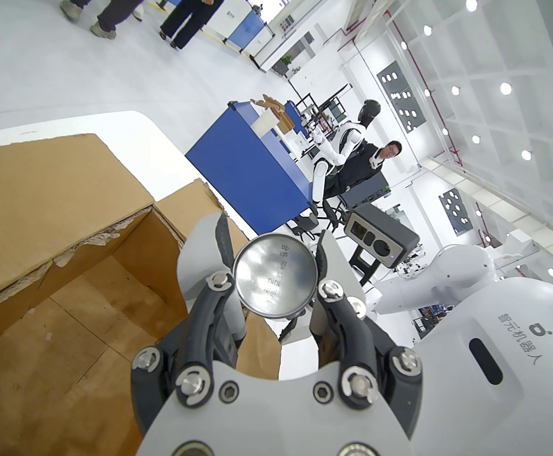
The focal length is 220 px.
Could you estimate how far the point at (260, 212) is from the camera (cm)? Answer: 123.9cm
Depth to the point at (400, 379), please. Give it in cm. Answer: 6.0cm
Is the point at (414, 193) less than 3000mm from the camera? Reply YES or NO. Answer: NO
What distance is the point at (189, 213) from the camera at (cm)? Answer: 37.3cm
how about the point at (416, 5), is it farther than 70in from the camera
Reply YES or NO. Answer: YES
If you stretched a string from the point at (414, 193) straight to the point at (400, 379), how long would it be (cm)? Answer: 744.2cm
